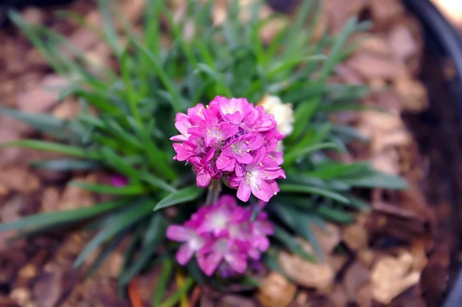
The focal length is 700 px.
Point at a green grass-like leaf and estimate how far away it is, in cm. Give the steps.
Location: (179, 197)
Opposite edges: (152, 209), (202, 189)
Span in the image = √((202 − 152)² + (209 − 189)²) = 54 px
Real span ≈ 1.4 cm
Distance from the camera = focal length × real span / span in the image = 700 × 1.4 / 54 = 18.1 cm
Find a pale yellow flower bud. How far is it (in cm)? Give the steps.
Location: (279, 112)
Opposite edges: (265, 95), (292, 130)
Span in the image = √((292 − 265)² + (130 − 95)²) = 44 px
Real span ≈ 1.3 cm
Distance from the camera = focal length × real span / span in the image = 700 × 1.3 / 44 = 20.7 cm
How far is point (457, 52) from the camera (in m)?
0.25
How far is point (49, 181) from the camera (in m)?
0.24
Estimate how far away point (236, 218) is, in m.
0.19
